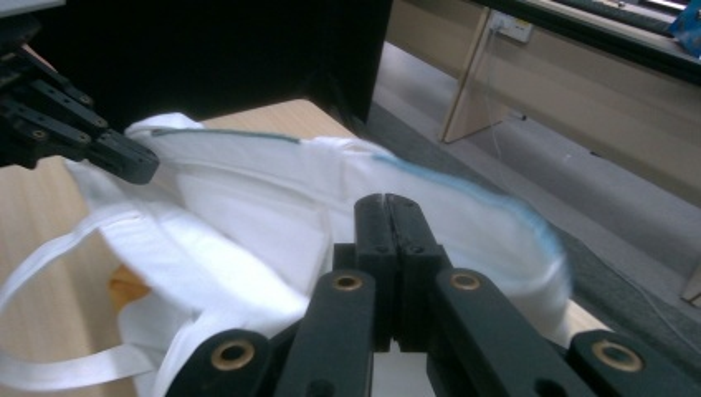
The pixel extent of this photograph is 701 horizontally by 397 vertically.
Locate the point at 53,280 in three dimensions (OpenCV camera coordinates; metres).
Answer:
(-0.298, 0.083, 0.358)

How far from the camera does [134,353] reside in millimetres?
305

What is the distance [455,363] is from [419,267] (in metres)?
0.020

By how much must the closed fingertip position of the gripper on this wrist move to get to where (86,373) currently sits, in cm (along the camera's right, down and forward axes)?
(-23.0, 14.0, 18.7)

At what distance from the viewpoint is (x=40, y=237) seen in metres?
0.391

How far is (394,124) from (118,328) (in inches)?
79.94

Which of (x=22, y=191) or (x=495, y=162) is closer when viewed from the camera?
(x=22, y=191)

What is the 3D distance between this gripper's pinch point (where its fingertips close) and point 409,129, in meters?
2.160

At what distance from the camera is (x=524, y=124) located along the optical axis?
98.03 inches

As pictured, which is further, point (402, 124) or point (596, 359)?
point (402, 124)

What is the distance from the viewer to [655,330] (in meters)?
1.368

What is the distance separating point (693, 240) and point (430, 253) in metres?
2.473

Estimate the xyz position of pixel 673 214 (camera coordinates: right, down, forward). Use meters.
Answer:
(1.791, 0.088, 1.973)

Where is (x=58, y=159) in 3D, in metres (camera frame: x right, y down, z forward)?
(-0.392, -0.052, 0.480)

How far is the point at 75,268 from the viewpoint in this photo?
371mm

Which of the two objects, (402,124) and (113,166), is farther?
(402,124)

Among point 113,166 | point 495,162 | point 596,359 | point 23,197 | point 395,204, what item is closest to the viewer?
point 596,359

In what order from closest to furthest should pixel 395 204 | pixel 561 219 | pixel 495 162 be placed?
pixel 395 204 < pixel 561 219 < pixel 495 162

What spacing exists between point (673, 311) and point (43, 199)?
202.4 centimetres

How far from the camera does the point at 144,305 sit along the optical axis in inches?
11.95

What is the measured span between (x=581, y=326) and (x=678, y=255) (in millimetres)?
1847

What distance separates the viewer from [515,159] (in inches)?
83.76

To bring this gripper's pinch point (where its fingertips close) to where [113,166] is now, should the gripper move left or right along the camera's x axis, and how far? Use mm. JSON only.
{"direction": "left", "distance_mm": 178}

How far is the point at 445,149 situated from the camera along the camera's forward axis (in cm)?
209.3

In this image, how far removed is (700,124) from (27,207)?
2095 mm

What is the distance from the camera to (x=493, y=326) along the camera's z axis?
0.189ft

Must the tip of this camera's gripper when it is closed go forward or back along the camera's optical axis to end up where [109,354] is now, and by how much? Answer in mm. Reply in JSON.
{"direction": "forward", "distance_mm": 195}
